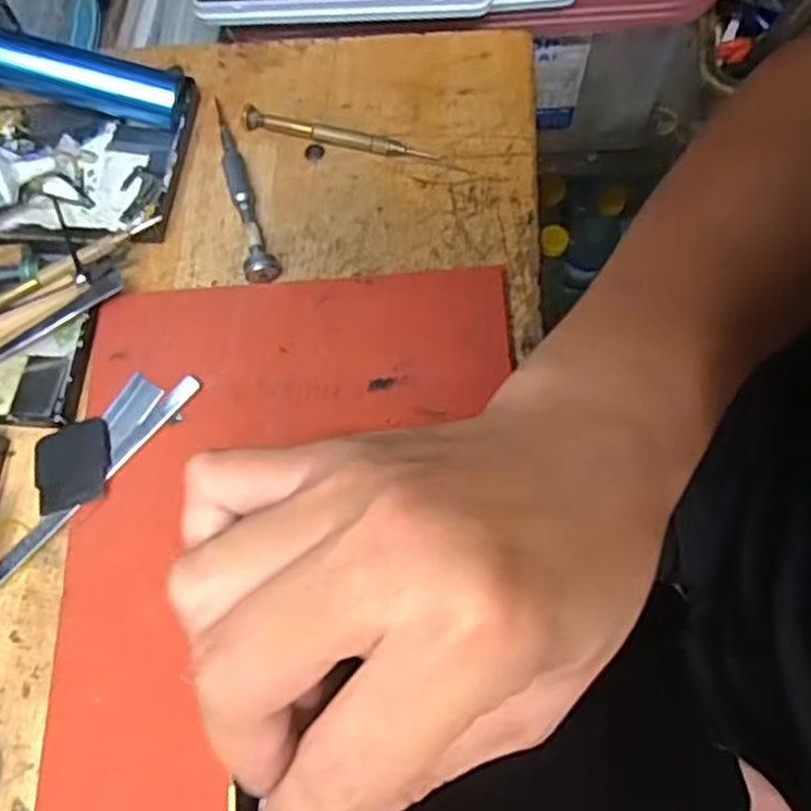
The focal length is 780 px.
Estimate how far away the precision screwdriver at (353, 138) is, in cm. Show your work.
Edge pixels: (242, 116), (438, 163)
Physical span parallel to the image plane ≈ 11.0 cm
Span in the image = √((438 − 242)² + (163 − 116)²) = 202 px
Distance from the camera = focal length × physical span / span in the image = 780 × 11.0 / 202 = 42.5 cm
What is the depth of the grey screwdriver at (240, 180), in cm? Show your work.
Edge pixels: (215, 100), (274, 280)
Physical span parallel to the image plane ≈ 10.2 cm
Span in the image = √((274 − 215)² + (280 − 100)²) = 189 px
Distance from the camera = focal length × physical span / span in the image = 780 × 10.2 / 189 = 42.1 cm
